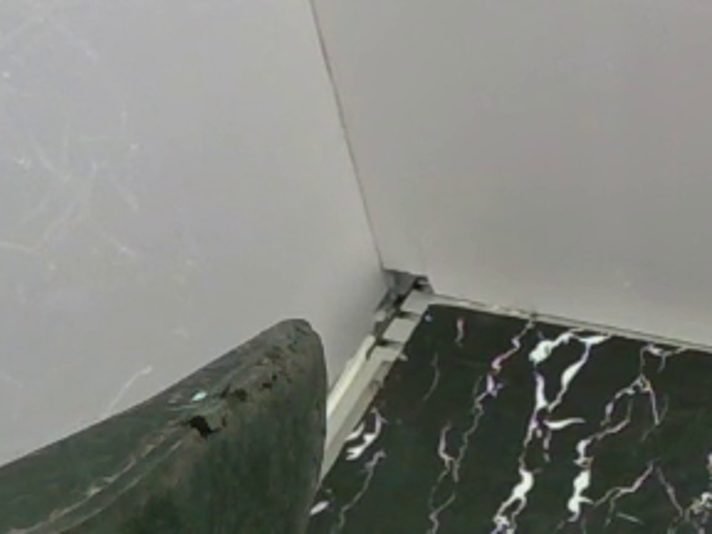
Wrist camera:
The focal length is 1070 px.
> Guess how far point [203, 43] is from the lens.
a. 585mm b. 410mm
a
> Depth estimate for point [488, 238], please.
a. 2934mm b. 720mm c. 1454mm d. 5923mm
b
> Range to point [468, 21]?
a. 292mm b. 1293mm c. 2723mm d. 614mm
d
